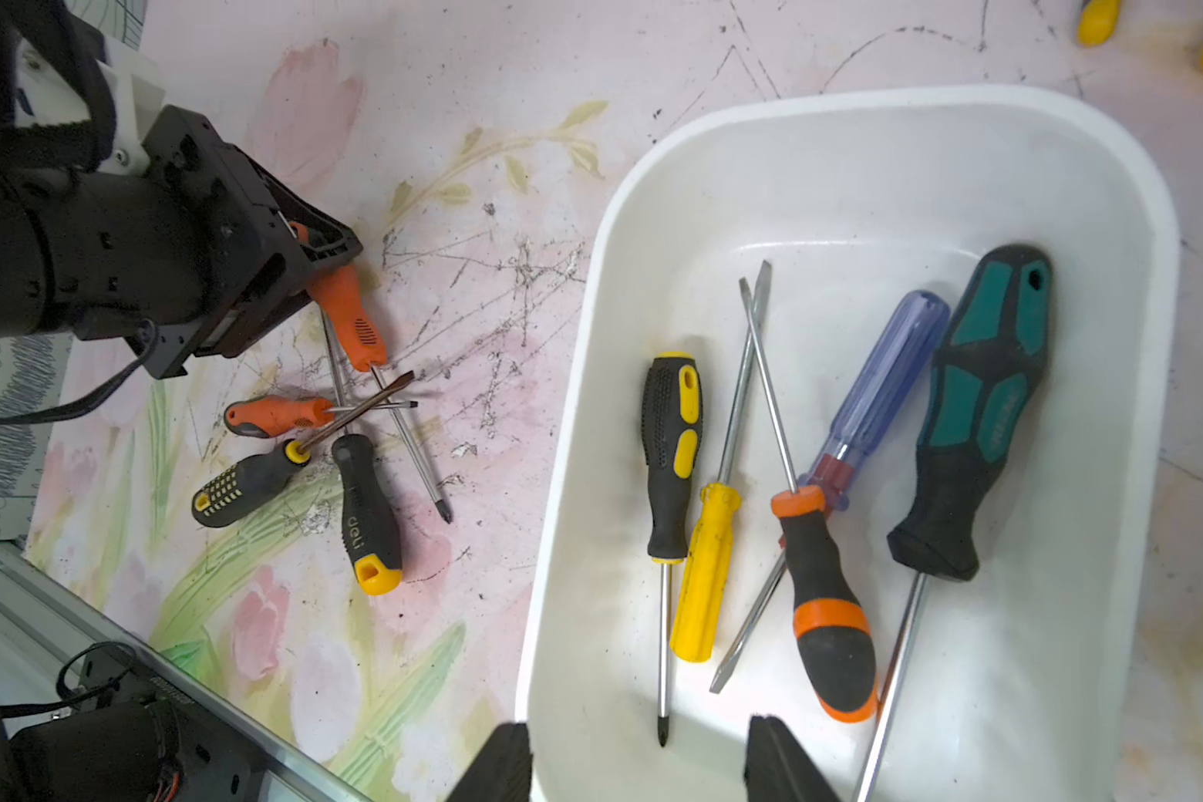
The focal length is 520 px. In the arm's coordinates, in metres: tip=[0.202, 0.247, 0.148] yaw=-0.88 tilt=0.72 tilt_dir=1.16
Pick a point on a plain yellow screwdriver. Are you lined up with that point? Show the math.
Plain yellow screwdriver: at (709, 564)
Going straight down, the gripper lands at: (749, 637)
Gap right in the picture ≈ -0.015 m
Gap up in the picture ≈ 0.028 m
Picture right, in the arm's axes = (cos(yaw), sin(yaw)) = (cos(-0.88), sin(-0.88)) = (0.637, -0.771)
Picture up, in the arm's axes = (-sin(yaw), cos(yaw)) = (0.771, 0.637)
Move = gap right × picture right + gap up × picture up = -0.015 × (0.637, -0.771) + 0.028 × (0.771, 0.637) = (0.012, 0.029) m
New position = tip + move = (0.202, 0.247) + (0.012, 0.029) = (0.214, 0.276) m
Distance to move = √(0.012² + 0.029²) = 0.031 m
Lined up (within 0.02 m)? 0.031 ≥ 0.02, so no
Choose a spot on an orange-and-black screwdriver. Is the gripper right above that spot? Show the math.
Orange-and-black screwdriver: at (832, 628)
Going straight down, the gripper lands at: (749, 637)
Gap right in the picture ≈ 0.033 m
Gap up in the picture ≈ 0.008 m
Picture right, in the arm's axes = (cos(yaw), sin(yaw)) = (cos(-0.88), sin(-0.88)) = (0.637, -0.771)
Picture up, in the arm's axes = (-sin(yaw), cos(yaw)) = (0.771, 0.637)
Move = gap right × picture right + gap up × picture up = 0.033 × (0.637, -0.771) + 0.008 × (0.771, 0.637) = (0.027, -0.020) m
New position = tip + move = (0.202, 0.247) + (0.027, -0.020) = (0.229, 0.227) m
Distance to move = √(0.027² + (-0.020)²) = 0.034 m
Lined up (within 0.02 m)? 0.034 ≥ 0.02, so no
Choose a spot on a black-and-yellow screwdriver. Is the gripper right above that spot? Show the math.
Black-and-yellow screwdriver: at (246, 486)
Going straight down, the gripper lands at: (749, 637)
Gap right in the picture ≈ -0.299 m
Gap up in the picture ≈ 0.065 m
Picture right, in the arm's axes = (cos(yaw), sin(yaw)) = (cos(-0.88), sin(-0.88)) = (0.637, -0.771)
Picture up, in the arm's axes = (-sin(yaw), cos(yaw)) = (0.771, 0.637)
Move = gap right × picture right + gap up × picture up = -0.299 × (0.637, -0.771) + 0.065 × (0.771, 0.637) = (-0.140, 0.272) m
New position = tip + move = (0.202, 0.247) + (-0.140, 0.272) = (0.062, 0.519) m
Distance to move = √((-0.140)² + 0.272²) = 0.306 m
Lined up (within 0.02 m)? 0.306 ≥ 0.02, so no
